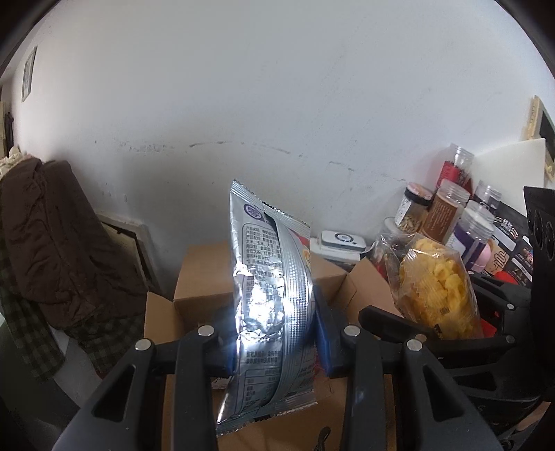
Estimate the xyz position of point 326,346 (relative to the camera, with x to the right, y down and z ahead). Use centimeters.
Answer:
(2.0, 4.4, 7.4)

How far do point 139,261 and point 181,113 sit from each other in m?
0.56

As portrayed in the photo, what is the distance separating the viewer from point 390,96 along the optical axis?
28.7 cm

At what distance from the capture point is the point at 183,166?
464mm

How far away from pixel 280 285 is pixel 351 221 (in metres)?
0.40

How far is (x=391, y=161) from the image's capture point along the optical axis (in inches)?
14.08

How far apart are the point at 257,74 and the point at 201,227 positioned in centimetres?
40.4

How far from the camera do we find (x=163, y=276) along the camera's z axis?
0.74 meters

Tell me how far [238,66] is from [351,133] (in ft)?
0.85

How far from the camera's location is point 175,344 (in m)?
0.07

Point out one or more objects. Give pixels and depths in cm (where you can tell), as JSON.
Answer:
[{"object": "brown coat", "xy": [51, 249]}, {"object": "silver foil snack bag", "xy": [270, 294], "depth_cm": 9.1}, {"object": "open cardboard box", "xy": [204, 278], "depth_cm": 27.2}]

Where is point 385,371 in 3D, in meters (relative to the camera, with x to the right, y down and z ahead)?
(0.044, 0.055, 0.064)

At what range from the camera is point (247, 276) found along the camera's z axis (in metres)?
0.09

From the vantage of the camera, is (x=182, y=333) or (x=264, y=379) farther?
(x=182, y=333)

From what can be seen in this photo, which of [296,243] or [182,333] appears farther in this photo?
[182,333]

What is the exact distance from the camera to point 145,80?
1.129 ft

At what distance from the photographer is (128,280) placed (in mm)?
546

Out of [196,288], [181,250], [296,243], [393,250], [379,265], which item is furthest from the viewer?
[181,250]
